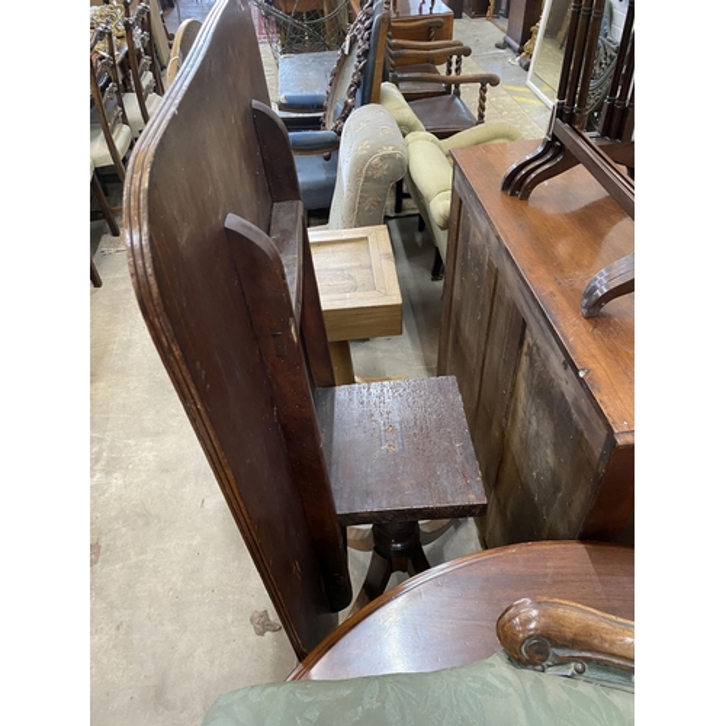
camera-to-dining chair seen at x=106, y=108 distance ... 11.1 feet.
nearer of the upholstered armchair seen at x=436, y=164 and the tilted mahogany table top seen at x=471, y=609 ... The tilted mahogany table top.
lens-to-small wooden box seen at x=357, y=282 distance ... 7.0 feet.
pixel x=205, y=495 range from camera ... 7.4 feet.
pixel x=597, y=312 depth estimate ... 4.3 feet.
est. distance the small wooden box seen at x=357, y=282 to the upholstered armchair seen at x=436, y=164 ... 2.1 feet.
